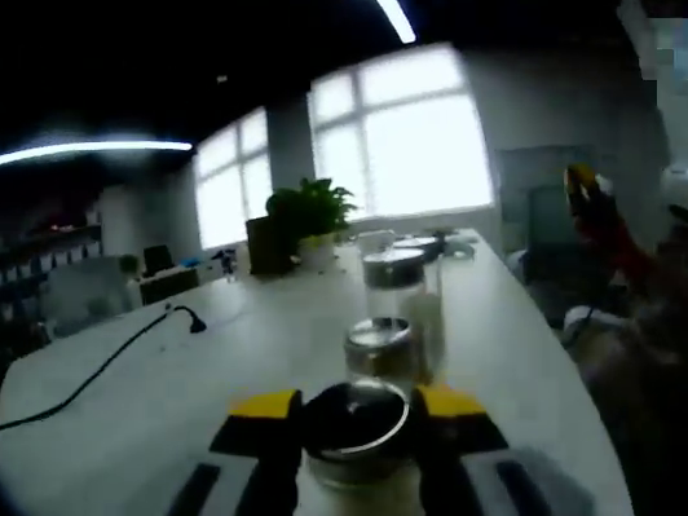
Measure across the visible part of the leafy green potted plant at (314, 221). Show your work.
Real span ≈ 30.0 cm
Endpoints: (285, 238), (348, 203)
Apparent span = √((348 − 285)² + (238 − 203)²) = 72 px
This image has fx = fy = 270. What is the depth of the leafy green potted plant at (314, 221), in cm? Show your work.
Distance from the camera = focal length × real span ÷ apparent span = 270 × 30.0 ÷ 72 = 112.5 cm
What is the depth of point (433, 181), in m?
2.383
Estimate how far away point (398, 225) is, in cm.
259.4
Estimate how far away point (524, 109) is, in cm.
183.4
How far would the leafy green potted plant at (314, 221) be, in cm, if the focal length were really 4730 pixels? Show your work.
Distance from the camera = focal length × real span ÷ apparent span = 4730 × 30.0 ÷ 72 = 1970.8 cm
